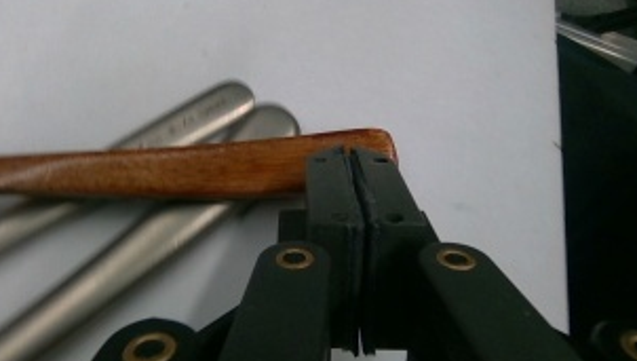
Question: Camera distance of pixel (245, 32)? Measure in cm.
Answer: 14.7 cm

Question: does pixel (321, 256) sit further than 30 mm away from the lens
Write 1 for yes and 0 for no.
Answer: 1

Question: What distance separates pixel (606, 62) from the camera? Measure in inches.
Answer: 12.0 in

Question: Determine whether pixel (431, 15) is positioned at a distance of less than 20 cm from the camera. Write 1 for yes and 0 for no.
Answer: 1

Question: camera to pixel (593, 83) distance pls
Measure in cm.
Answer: 27.3 cm

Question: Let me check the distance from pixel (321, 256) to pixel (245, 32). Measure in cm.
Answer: 10.0 cm

